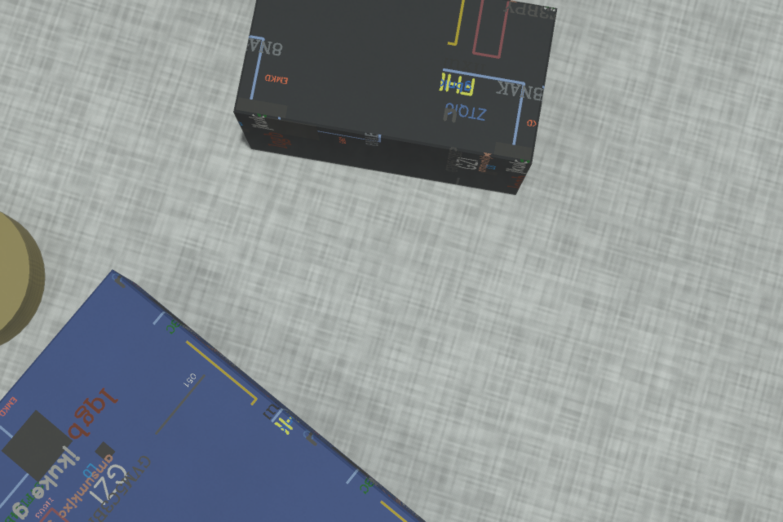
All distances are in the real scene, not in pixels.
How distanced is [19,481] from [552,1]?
0.261 m

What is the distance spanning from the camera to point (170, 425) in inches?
15.08

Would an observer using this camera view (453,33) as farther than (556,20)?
No

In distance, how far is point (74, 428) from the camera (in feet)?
1.256

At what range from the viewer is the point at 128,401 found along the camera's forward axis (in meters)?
0.384

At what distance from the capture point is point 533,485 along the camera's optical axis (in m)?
0.418

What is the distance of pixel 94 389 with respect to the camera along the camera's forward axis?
38.5cm

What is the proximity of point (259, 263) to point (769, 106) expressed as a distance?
7.96 inches

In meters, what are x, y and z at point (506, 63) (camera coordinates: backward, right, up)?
(-0.388, 0.039, 0.066)

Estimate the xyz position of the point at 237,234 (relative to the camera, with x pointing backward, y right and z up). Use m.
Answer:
(-0.432, -0.058, 0.010)

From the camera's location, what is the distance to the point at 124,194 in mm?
434

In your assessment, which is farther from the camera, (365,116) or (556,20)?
(556,20)

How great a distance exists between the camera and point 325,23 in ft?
1.279

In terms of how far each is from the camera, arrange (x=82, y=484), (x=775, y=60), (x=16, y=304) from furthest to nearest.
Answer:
1. (x=775, y=60)
2. (x=16, y=304)
3. (x=82, y=484)

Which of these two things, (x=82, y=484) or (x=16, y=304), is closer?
(x=82, y=484)

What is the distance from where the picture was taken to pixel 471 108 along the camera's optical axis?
15.18 inches

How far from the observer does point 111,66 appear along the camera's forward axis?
442 millimetres

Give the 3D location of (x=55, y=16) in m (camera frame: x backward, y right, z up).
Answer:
(-0.445, -0.130, 0.094)

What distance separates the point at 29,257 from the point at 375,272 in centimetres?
12.5

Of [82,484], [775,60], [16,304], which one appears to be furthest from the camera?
[775,60]

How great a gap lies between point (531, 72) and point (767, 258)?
0.120m

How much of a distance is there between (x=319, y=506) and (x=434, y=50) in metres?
0.156

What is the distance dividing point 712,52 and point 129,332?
242 millimetres
